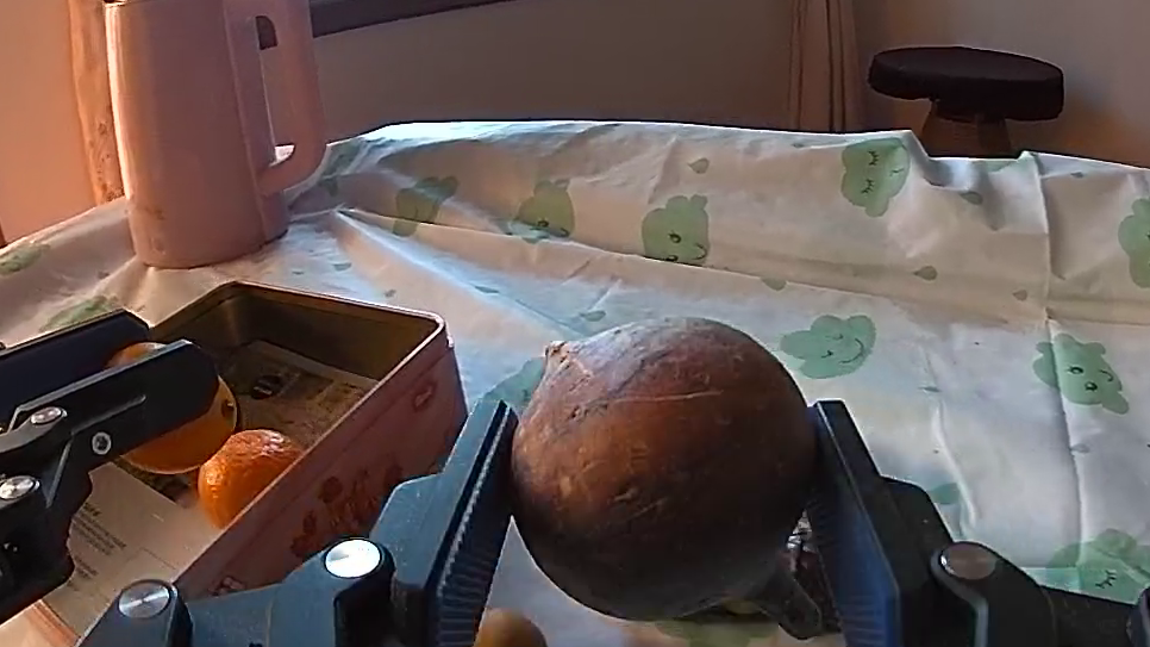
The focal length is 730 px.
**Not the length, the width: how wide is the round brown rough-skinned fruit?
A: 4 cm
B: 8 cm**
A

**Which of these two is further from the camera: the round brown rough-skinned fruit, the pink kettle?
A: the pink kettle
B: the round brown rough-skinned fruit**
A

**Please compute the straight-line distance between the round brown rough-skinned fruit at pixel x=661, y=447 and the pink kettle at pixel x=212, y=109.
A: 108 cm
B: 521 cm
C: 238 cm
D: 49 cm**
D

